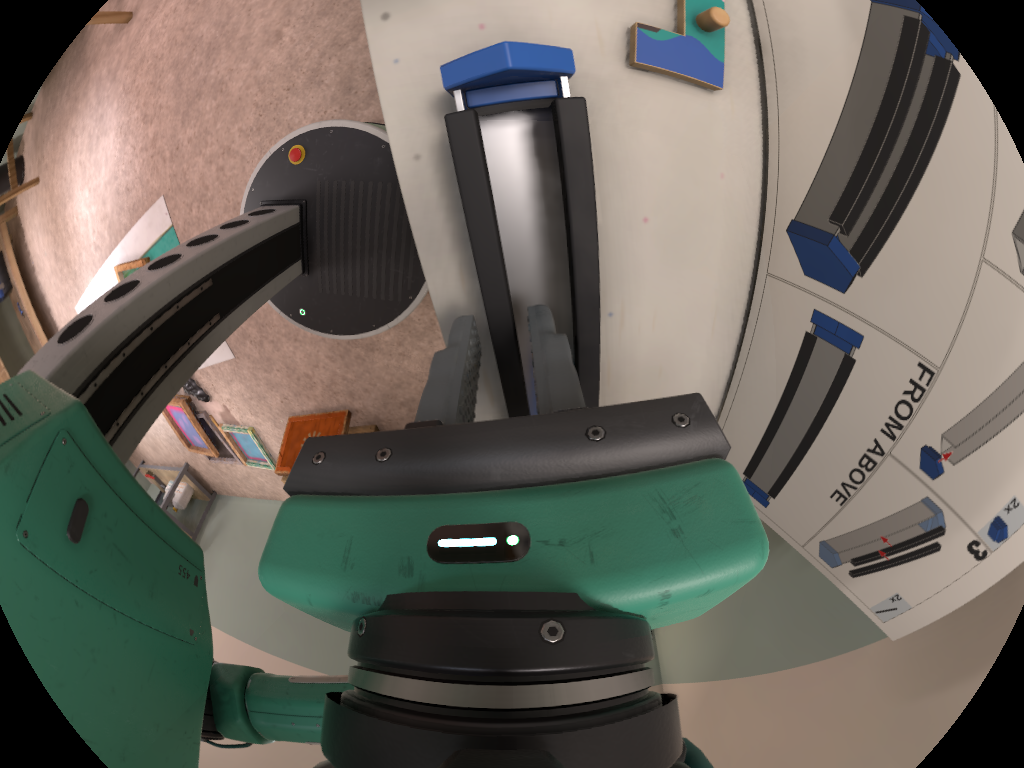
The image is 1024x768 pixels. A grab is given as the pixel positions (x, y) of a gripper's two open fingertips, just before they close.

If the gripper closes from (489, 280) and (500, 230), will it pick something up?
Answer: No

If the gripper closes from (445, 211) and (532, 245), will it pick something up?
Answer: Yes

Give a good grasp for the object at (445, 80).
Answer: [[458, 249], [527, 242]]

